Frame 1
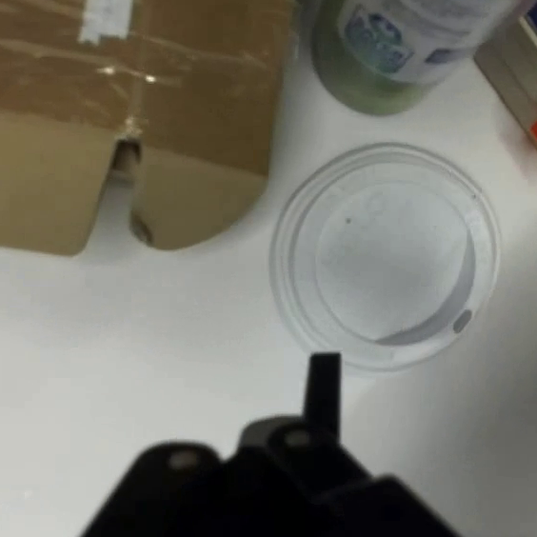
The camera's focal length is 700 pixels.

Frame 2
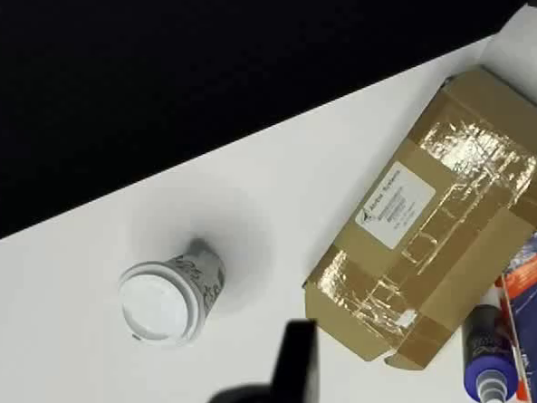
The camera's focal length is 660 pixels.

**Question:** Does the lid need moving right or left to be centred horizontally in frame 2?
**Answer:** Right

